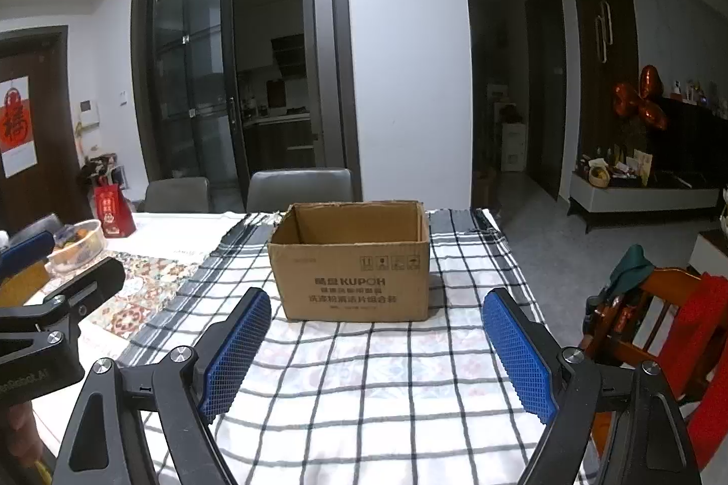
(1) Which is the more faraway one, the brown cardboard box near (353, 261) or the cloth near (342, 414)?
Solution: The brown cardboard box.
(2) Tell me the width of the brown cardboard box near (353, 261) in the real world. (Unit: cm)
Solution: 22.8 centimetres.
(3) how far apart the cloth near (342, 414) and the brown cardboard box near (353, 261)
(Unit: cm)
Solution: 20.8 centimetres.
